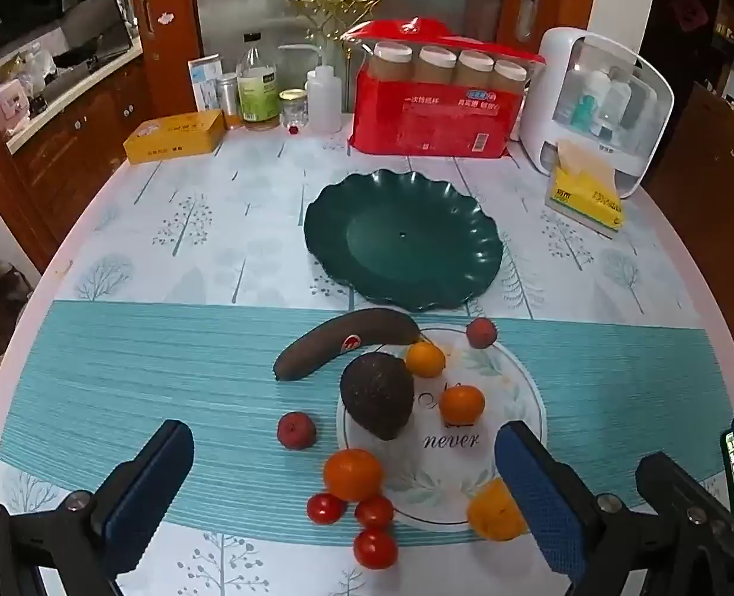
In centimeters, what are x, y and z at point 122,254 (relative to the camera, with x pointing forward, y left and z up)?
(41.4, 33.2, 6.5)

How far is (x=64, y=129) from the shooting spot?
983mm

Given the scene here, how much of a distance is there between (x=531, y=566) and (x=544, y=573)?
1.6 centimetres

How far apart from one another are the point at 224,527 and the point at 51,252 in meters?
1.393

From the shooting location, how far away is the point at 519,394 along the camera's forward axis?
1.097ft

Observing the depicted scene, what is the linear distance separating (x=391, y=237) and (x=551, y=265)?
0.225 m

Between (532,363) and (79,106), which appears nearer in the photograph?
(532,363)

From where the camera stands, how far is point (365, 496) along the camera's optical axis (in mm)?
243

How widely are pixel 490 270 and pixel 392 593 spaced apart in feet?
1.137

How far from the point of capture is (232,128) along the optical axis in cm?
63.9

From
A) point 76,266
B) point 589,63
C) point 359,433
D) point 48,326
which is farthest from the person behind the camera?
point 589,63

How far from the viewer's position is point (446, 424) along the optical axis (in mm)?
311

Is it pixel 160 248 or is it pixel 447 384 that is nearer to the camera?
pixel 447 384

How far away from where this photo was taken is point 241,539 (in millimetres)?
233

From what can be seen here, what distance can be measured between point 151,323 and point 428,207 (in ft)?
1.257

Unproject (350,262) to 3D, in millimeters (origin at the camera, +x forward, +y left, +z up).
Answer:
(415, 18, 40)

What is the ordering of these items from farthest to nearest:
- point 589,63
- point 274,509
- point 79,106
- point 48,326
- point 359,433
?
point 79,106, point 589,63, point 48,326, point 359,433, point 274,509

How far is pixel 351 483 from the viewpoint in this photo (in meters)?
0.240

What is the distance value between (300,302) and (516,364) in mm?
239

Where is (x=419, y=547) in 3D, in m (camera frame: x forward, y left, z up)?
(0.241, -0.046, -0.200)

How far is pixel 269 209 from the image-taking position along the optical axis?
47.8 cm

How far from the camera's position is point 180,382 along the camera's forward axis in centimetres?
31.4

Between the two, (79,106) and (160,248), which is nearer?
(160,248)
